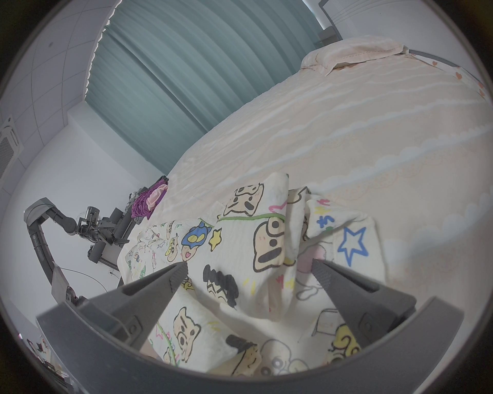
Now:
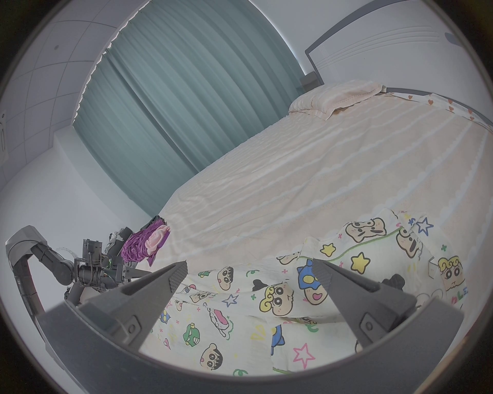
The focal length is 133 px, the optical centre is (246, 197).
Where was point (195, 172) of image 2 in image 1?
[204, 133]
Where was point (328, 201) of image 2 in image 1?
[261, 169]
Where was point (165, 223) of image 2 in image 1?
[166, 182]
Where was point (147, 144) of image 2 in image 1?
[157, 108]
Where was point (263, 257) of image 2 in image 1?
[195, 217]
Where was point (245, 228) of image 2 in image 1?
[199, 189]
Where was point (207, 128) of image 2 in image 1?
[214, 87]
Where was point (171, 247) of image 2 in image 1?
[162, 203]
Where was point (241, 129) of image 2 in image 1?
[251, 87]
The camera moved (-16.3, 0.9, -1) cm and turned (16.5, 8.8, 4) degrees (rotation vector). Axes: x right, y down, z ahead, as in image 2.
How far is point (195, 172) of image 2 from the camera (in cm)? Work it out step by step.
In image 1: (204, 133)
Lens distortion: too large to triangulate
Estimated depth ~ 175.5 cm
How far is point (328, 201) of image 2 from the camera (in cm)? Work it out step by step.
In image 1: (261, 169)
Lens distortion: too large to triangulate
Estimated depth ~ 22.4 cm
